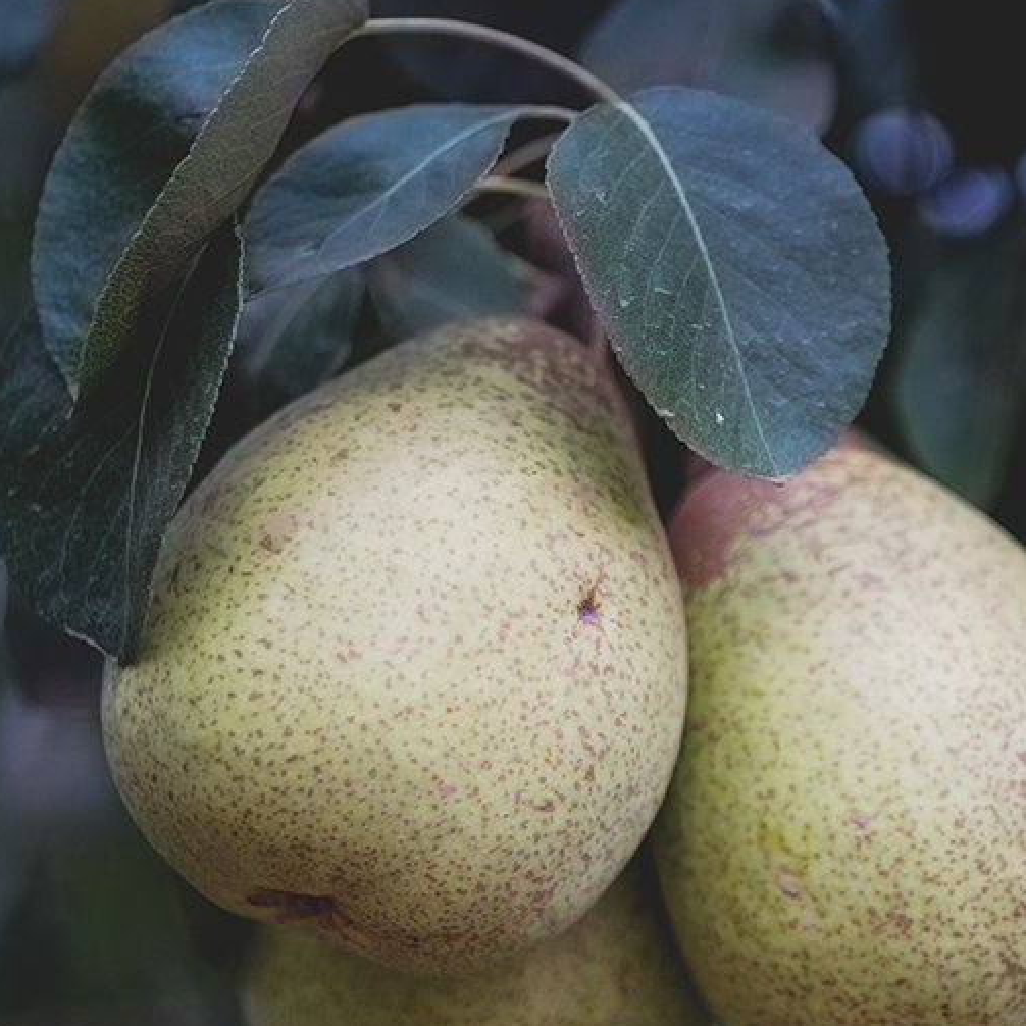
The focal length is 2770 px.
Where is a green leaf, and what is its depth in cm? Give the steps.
Position in the image: (105, 455)
Endpoints: (35, 610), (223, 231)
Span in the image = √((223 − 35)² + (610 − 231)²) = 423 px
Actual span ≈ 5.1 cm
Depth = focal length × actual span / span in the image = 2770 × 5.1 / 423 = 33.4 cm
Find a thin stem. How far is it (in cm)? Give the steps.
Position in the image: (500, 43)
Endpoints: (368, 21), (621, 96)
Span in the image = √((621 − 368)² + (96 − 21)²) = 264 px
Actual span ≈ 3.6 cm
Depth = focal length × actual span / span in the image = 2770 × 3.6 / 264 = 37.8 cm
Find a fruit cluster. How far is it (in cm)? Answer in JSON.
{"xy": [635, 770], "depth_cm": 33.8}
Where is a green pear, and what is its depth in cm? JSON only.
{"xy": [914, 794], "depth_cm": 34.7}
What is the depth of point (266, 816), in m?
0.324
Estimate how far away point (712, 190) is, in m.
0.352
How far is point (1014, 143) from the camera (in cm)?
49.4
